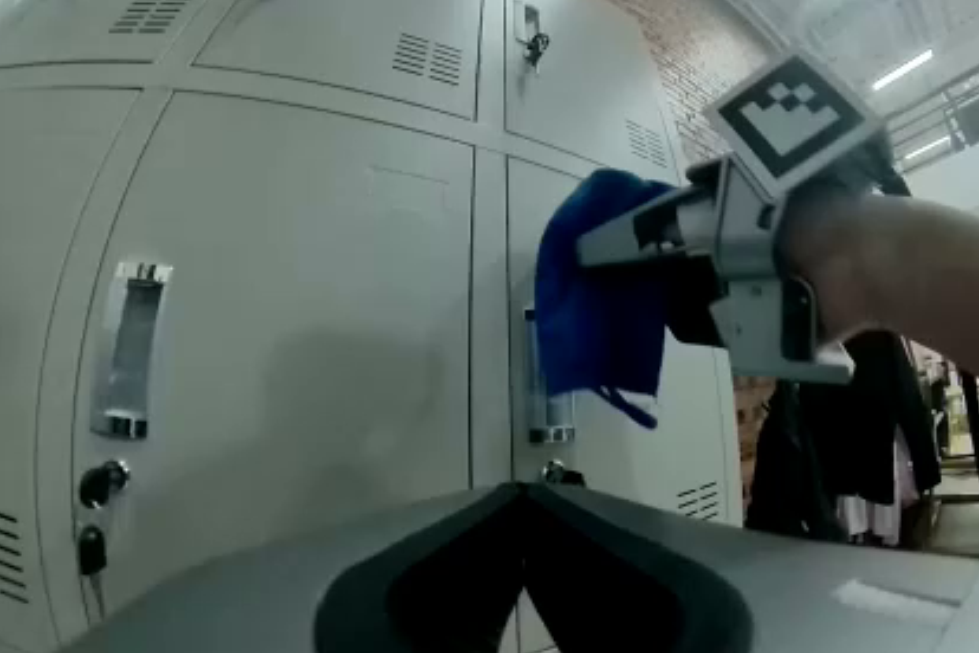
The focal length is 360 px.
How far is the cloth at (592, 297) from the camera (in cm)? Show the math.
Real size ≈ 8.8 cm
Edge pixels: (535, 297), (667, 299)
Size in pixels = sqrt((667 - 535)^2 + (299 - 297)^2) = 132 px
Distance from the camera = focal length * real size / size in pixels = 360 * 8.8 / 132 = 24.0 cm
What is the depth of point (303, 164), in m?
0.227
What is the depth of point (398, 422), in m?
0.217
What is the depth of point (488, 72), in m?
0.339
